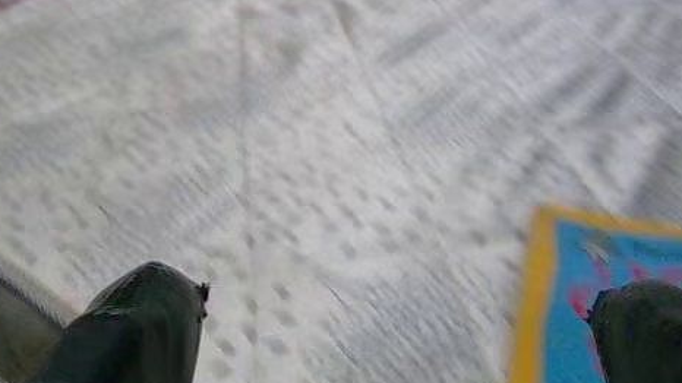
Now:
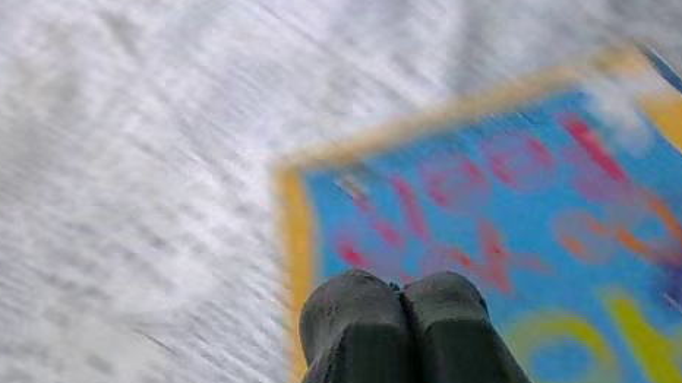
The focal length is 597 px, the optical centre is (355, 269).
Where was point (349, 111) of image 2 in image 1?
[539, 177]
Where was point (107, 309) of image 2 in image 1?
[294, 249]
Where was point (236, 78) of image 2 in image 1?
[443, 104]
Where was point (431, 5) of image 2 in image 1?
[634, 122]
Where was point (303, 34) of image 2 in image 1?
[512, 92]
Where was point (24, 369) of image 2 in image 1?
[212, 266]
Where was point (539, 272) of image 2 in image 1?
hidden
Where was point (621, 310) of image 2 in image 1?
out of view
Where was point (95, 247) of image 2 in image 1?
[291, 194]
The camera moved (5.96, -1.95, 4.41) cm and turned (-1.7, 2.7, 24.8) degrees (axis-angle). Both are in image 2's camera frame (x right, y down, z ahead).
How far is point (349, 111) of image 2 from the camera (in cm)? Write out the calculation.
In image 1: (539, 177)
Lens distortion: small
Without the rotation = (539, 177) rotated by (1.7, -2.7, -24.8) degrees = (452, 98)
Disparity in x = 452 - 349 = 103 px
Pixels from centre = 452 - 355 = 97 px
Depth = (focal length · move right - pixels from centre · move ahead) / disparity = (597 · 5.96 - 97 · 4.41) / 103 = (3558.12 - 427.77) / 103 = 3130.35 / 103 = 30.4 cm
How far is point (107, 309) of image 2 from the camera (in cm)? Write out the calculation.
In image 1: (294, 249)
Lens distortion: small
Without the rotation = (294, 249) rotated by (1.7, -2.7, -24.8) degrees = (260, 265)
Disparity in x = 260 - 107 = 153 px
Pixels from centre = 260 - 355 = -95 px
Depth = (focal length · move right - pixels from centre · move ahead) / disparity = (597 · 5.96 - (-95) · 4.41) / 153 = (3558.12 - (-418.95)) / 153 = 3977.07 / 153 = 26.0 cm
